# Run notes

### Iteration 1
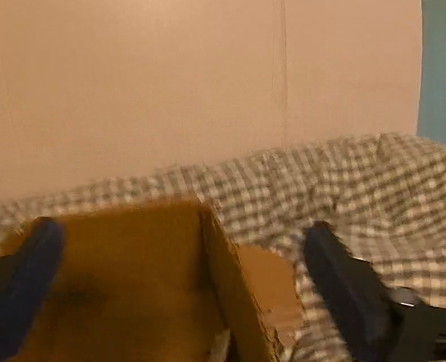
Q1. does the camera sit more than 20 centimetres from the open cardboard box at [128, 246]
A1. Yes.

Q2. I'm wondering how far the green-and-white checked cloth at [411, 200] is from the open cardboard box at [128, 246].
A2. ~33.0 centimetres

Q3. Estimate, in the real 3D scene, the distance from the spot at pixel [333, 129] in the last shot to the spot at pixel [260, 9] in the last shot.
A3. Close to 24.1 centimetres.


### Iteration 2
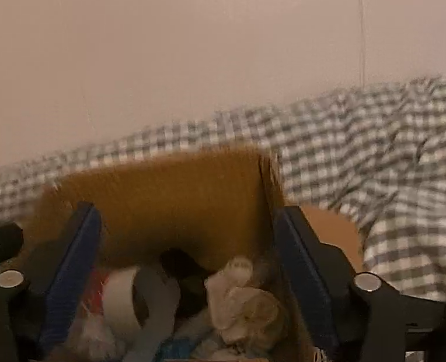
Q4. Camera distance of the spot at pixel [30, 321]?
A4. It's 6.4 centimetres away.

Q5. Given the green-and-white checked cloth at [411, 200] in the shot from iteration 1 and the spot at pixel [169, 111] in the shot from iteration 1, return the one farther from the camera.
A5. The spot at pixel [169, 111] in the shot from iteration 1 is deeper.

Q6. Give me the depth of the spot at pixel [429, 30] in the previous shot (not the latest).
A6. That's 62.9 centimetres.

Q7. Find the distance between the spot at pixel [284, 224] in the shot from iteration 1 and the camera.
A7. Depth: 41.5 centimetres.

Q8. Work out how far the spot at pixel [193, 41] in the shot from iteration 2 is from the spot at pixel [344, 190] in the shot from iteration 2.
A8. ~25.0 centimetres

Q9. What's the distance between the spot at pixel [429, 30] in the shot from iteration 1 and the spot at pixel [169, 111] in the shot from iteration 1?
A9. 61.3 centimetres

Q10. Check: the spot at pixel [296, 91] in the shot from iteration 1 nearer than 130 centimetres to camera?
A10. Yes.

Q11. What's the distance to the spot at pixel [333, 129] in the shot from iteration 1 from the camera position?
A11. 57.4 centimetres.

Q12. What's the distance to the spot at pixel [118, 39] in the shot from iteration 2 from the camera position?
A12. It's about 39.5 centimetres away.

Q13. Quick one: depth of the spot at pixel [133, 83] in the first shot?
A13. 44.2 centimetres, roughly.

